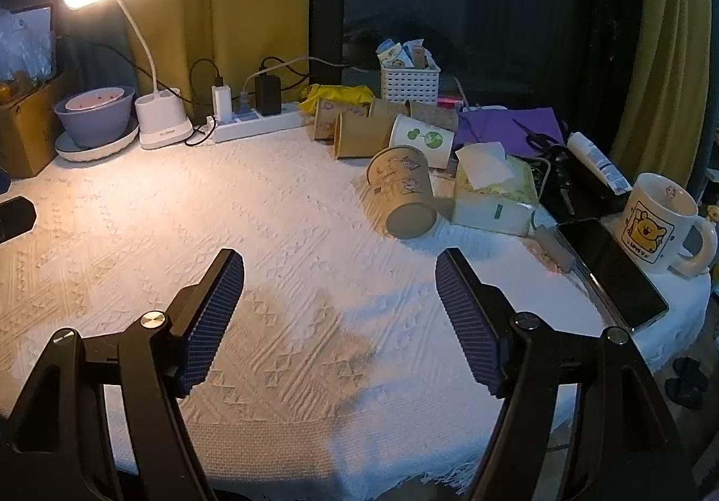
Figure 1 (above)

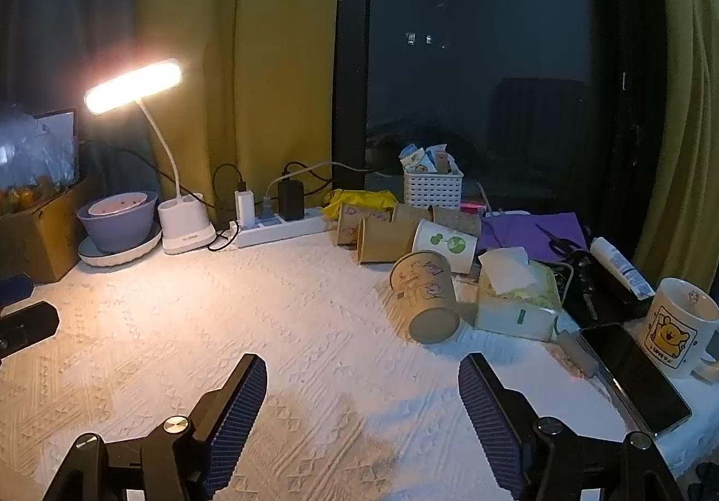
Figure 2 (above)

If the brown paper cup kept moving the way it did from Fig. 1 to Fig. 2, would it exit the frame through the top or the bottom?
the bottom

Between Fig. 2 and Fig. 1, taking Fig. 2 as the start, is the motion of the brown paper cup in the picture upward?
yes

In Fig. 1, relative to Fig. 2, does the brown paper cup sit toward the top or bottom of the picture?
top

